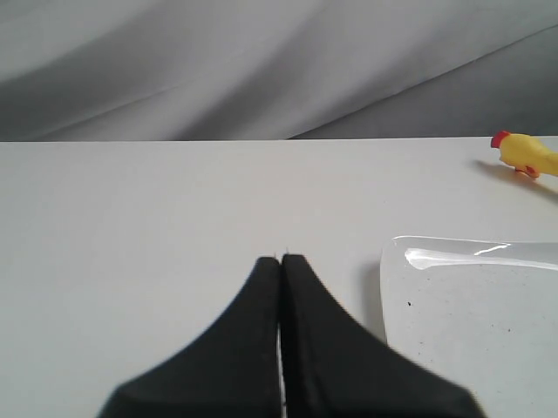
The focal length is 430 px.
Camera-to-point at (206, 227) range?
46.6cm
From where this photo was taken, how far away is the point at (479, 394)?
29.3cm
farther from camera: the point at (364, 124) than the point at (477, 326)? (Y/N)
Y
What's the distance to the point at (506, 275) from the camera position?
39.1cm
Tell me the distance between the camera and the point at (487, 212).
47.7cm
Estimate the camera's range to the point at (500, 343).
32.8cm
